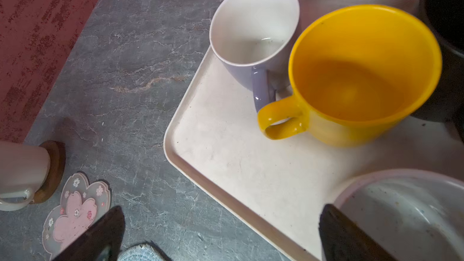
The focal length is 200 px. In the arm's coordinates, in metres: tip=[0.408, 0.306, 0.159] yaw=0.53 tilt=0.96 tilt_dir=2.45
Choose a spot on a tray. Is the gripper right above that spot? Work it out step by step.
Tray: pixel (230, 147)
Going straight down, the gripper lands at: (274, 206)
Gap right in the picture ≈ -0.047 m
Gap up in the picture ≈ 0.061 m
Picture right, in the arm's axes = (cos(yaw), sin(yaw)) = (cos(0.53), sin(0.53)) = (0.863, 0.506)
Picture up, in the arm's axes = (-sin(yaw), cos(yaw)) = (-0.506, 0.863)
Move = gap right × picture right + gap up × picture up = -0.047 × (0.863, 0.506) + 0.061 × (-0.506, 0.863) = (-0.071, 0.029) m
New position = tip + move = (0.408, 0.306) + (-0.071, 0.029) = (0.337, 0.335) m
Length of the move = √((-0.071)² + 0.029²) = 0.077 m
Lined up (within 0.02 m)? 0.077 ≥ 0.02, so no
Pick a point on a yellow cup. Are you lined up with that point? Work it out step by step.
Yellow cup: pixel (364, 70)
Going straight down, the gripper lands at: (274, 206)
Gap right in the picture ≈ 0.099 m
Gap up in the picture ≈ 0.107 m
Picture right, in the arm's axes = (cos(yaw), sin(yaw)) = (cos(0.53), sin(0.53)) = (0.863, 0.506)
Picture up, in the arm's axes = (-sin(yaw), cos(yaw)) = (-0.506, 0.863)
Move = gap right × picture right + gap up × picture up = 0.099 × (0.863, 0.506) + 0.107 × (-0.506, 0.863) = (0.031, 0.142) m
New position = tip + move = (0.408, 0.306) + (0.031, 0.142) = (0.439, 0.448) m
Length of the move = √(0.031² + 0.142²) = 0.145 m
Lined up (within 0.02 m)? 0.145 ≥ 0.02, so no
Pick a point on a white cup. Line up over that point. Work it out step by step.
White cup: pixel (432, 225)
Going straight down, the gripper lands at: (274, 206)
Gap right in the picture ≈ 0.120 m
Gap up in the picture ≈ -0.011 m
Picture right, in the arm's axes = (cos(yaw), sin(yaw)) = (cos(0.53), sin(0.53)) = (0.863, 0.506)
Picture up, in the arm's axes = (-sin(yaw), cos(yaw)) = (-0.506, 0.863)
Move = gap right × picture right + gap up × picture up = 0.120 × (0.863, 0.506) + (-0.011) × (-0.506, 0.863) = (0.109, 0.051) m
New position = tip + move = (0.408, 0.306) + (0.109, 0.051) = (0.517, 0.357) m
Length of the move = √(0.109² + 0.051²) = 0.120 m
Lined up already (within 0.02 m)? 0.120 ≥ 0.02, so no
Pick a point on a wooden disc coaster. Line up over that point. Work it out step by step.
Wooden disc coaster: pixel (56, 169)
Going straight down, the gripper lands at: (274, 206)
Gap right in the picture ≈ -0.387 m
Gap up in the picture ≈ 0.052 m
Picture right, in the arm's axes = (cos(yaw), sin(yaw)) = (cos(0.53), sin(0.53)) = (0.863, 0.506)
Picture up, in the arm's axes = (-sin(yaw), cos(yaw)) = (-0.506, 0.863)
Move = gap right × picture right + gap up × picture up = -0.387 × (0.863, 0.506) + 0.052 × (-0.506, 0.863) = (-0.360, -0.151) m
New position = tip + move = (0.408, 0.306) + (-0.360, -0.151) = (0.048, 0.155) m
Length of the move = √((-0.360)² + (-0.151)²) = 0.390 m
Lined up already (within 0.02 m)? 0.390 ≥ 0.02, so no
